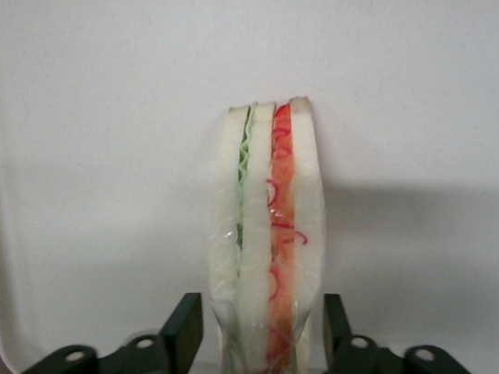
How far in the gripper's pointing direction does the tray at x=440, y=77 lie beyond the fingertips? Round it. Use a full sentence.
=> Moving straight along its axis, the tool tip reaches the level of the tray at x=440, y=77 after 2in.
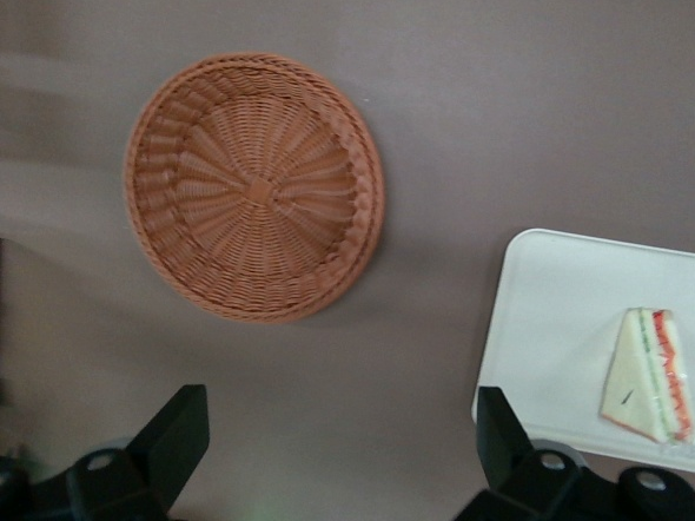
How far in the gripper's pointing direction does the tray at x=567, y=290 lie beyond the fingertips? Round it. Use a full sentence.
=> Moving straight along its axis, the tool tip reaches the level of the tray at x=567, y=290 after 14in.
